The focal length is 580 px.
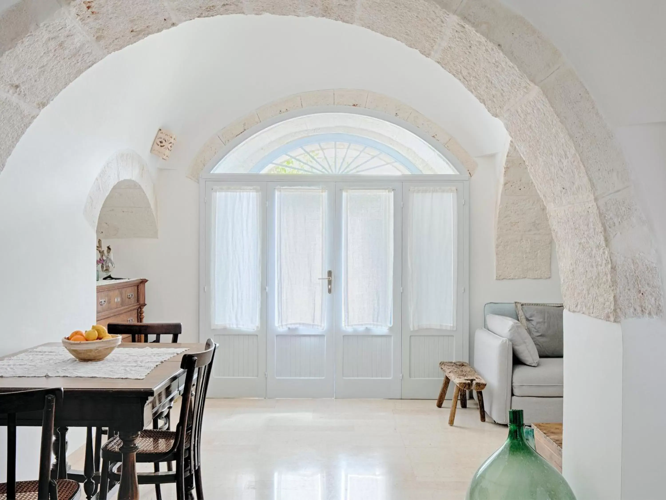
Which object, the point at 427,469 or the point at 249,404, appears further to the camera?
the point at 249,404

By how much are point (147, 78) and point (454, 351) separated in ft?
11.8

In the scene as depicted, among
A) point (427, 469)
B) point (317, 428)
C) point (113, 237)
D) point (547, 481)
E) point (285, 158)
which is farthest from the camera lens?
point (285, 158)

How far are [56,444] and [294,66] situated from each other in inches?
137

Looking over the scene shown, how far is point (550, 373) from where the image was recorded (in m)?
4.66

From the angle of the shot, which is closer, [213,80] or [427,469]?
[427,469]

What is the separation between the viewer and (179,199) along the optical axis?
217 inches

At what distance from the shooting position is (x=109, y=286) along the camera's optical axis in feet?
15.0

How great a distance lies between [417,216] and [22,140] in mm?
3494

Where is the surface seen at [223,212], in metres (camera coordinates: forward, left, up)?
(5.52, 1.04, 0.36)

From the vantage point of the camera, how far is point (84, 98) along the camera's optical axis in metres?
3.51

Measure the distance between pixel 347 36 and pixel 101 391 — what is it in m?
3.46

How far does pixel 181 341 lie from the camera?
551cm

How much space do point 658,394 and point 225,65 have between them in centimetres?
421

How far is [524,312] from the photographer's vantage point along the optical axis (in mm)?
5418

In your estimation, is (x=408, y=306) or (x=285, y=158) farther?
(x=285, y=158)

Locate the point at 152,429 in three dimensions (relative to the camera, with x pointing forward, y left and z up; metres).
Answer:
(3.10, 0.97, -0.96)

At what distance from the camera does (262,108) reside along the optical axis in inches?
213

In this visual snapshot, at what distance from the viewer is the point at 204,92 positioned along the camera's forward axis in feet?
16.5

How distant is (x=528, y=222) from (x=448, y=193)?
79 centimetres

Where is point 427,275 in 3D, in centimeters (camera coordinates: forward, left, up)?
(554, -90, -25)

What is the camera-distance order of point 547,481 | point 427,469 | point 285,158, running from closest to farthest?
1. point 547,481
2. point 427,469
3. point 285,158

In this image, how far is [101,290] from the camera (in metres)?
4.36
